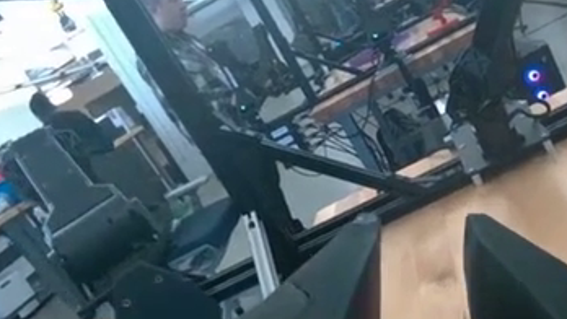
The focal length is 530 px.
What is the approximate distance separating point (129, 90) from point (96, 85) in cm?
24.5

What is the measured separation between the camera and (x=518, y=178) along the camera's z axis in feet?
2.09

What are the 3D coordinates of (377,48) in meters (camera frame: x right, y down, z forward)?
(0.410, -0.484, 2.232)

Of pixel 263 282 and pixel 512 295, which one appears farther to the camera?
pixel 263 282

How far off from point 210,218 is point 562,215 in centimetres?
217.1

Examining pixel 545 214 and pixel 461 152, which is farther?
pixel 461 152

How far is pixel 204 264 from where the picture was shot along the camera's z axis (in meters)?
2.43

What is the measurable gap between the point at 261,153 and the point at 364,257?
0.70 metres

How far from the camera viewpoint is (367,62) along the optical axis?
7.006ft

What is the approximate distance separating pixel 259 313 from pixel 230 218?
98.61 inches

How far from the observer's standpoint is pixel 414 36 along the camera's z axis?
7.234 ft

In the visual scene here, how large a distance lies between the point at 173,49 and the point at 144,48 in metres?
0.04

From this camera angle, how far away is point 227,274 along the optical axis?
2.836 ft

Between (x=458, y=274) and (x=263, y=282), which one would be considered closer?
(x=458, y=274)

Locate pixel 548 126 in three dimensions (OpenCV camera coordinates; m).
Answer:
(0.368, -0.047, 0.679)

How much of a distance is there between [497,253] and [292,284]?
3.4 centimetres

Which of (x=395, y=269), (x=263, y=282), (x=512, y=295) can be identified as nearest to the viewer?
(x=512, y=295)

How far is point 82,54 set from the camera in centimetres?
465.9

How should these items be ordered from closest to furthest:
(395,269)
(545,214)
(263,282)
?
1. (545,214)
2. (395,269)
3. (263,282)

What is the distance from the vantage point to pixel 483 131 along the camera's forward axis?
68.6 centimetres

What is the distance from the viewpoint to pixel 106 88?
4.58 metres

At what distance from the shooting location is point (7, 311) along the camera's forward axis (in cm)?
397.3

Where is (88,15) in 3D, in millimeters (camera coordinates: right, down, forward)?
(-1569, -1190, 4617)
